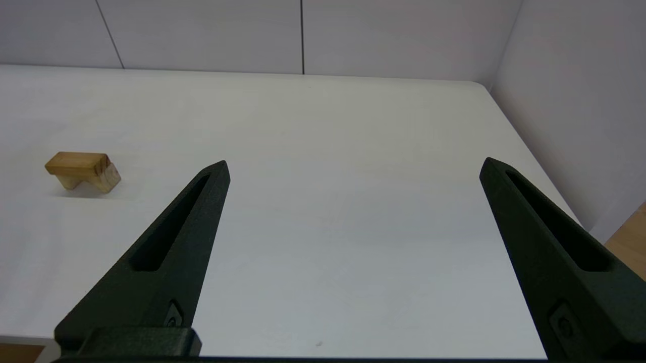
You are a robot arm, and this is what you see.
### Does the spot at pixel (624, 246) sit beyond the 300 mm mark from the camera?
Yes.

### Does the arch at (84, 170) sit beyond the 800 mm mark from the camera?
No.

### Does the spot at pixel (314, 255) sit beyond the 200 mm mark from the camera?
Yes.

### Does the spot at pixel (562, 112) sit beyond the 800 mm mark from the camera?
No.

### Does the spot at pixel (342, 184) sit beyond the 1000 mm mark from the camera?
No.

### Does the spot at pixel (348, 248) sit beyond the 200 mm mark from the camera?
Yes.

